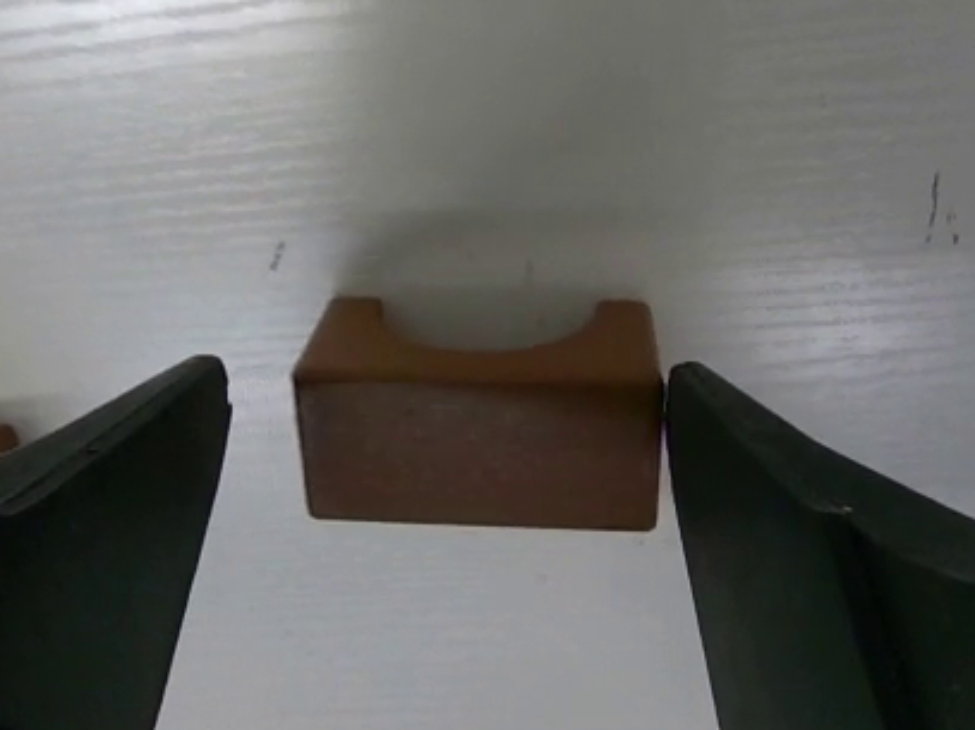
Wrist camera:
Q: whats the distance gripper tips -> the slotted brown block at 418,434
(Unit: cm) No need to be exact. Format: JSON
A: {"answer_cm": 1}
